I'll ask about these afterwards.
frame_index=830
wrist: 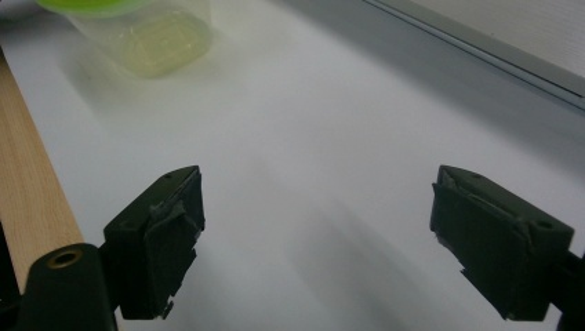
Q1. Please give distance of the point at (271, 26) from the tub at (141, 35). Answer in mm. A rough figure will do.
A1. 104 millimeters

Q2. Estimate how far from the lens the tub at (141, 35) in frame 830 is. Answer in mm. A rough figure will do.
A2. 236 millimeters

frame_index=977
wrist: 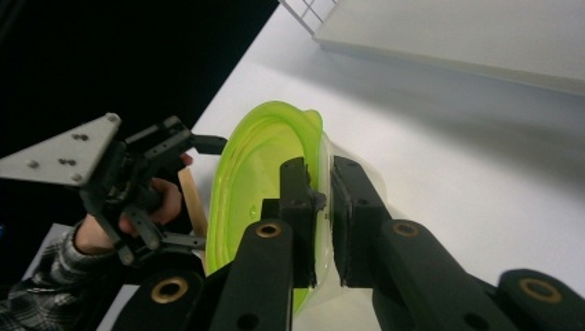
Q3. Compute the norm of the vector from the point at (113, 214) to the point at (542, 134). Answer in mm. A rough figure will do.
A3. 316 millimeters

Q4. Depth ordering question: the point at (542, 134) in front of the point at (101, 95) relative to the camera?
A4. yes

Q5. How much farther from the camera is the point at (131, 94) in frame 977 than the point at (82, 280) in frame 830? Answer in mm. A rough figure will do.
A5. 880 millimeters

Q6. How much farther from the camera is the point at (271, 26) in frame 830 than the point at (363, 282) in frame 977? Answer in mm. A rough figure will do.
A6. 144 millimeters

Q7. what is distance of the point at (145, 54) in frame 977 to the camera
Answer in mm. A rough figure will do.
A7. 882 millimeters

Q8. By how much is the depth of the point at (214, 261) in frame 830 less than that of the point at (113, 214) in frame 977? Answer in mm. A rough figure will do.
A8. 128 millimeters

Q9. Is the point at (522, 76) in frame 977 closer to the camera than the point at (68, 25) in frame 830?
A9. yes

